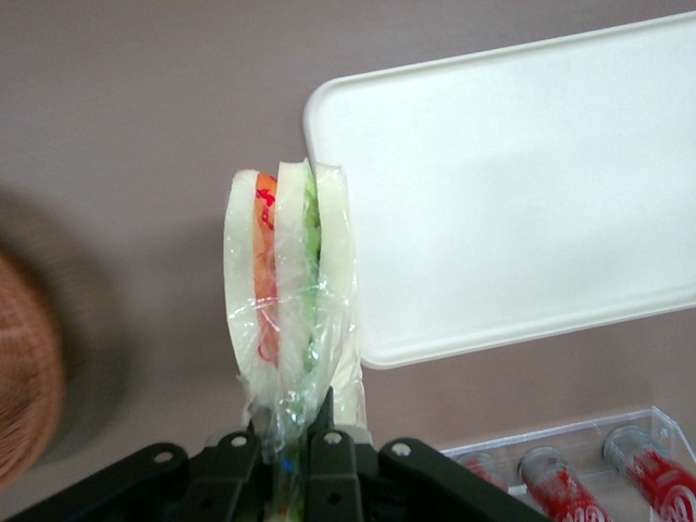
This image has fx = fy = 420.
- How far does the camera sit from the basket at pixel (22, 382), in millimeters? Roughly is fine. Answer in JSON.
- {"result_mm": 390}
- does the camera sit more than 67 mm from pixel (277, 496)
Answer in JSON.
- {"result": true}
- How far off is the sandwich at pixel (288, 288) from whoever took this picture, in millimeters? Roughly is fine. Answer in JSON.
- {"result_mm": 145}
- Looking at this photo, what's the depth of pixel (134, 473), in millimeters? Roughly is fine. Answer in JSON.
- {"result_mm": 98}
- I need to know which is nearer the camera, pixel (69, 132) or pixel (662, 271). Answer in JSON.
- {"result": "pixel (69, 132)"}
